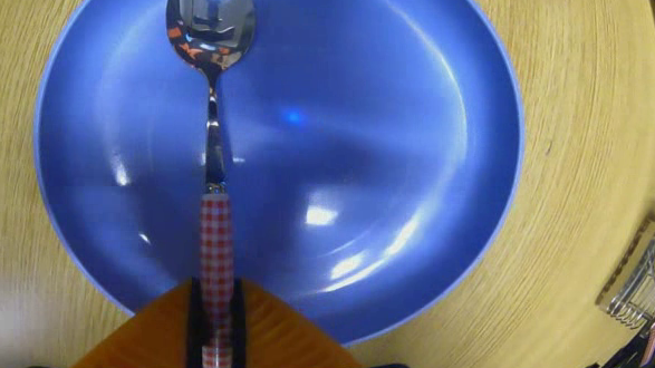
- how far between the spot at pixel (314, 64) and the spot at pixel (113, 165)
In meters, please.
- about 0.099 m
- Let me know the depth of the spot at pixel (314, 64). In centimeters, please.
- about 14.1 cm
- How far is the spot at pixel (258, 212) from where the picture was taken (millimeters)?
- about 153 mm
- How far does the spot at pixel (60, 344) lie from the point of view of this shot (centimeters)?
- about 16.6 cm
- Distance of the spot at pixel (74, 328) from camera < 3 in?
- no
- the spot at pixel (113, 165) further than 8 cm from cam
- yes
